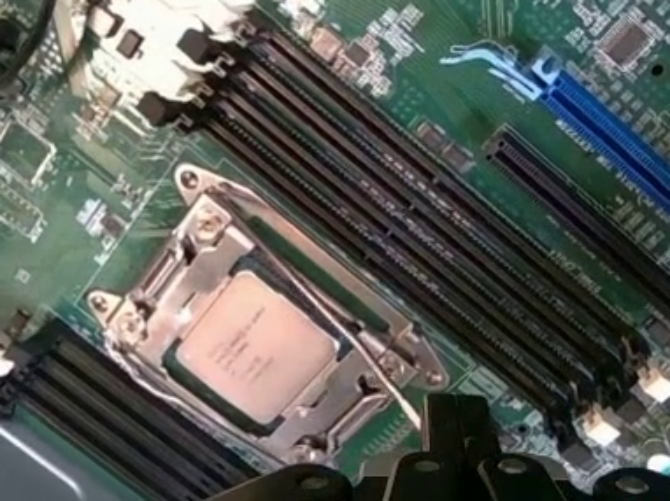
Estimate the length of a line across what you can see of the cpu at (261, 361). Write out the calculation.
Physical size ≈ 3.9 cm
Edges: (201, 314), (302, 393)
Size in pixels = √((302 - 201)² + (393 - 314)²) = 128 px
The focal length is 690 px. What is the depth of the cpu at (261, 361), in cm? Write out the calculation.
Distance from the camera = focal length × physical size / size in pixels = 690 × 3.9 / 128 = 21.0 cm
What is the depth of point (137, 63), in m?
0.19
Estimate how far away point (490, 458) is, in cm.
11.6
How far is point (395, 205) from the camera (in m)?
0.19
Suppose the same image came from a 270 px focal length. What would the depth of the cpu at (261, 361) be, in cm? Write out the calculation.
Distance from the camera = focal length × physical size / size in pixels = 270 × 3.9 / 128 = 8.2 cm
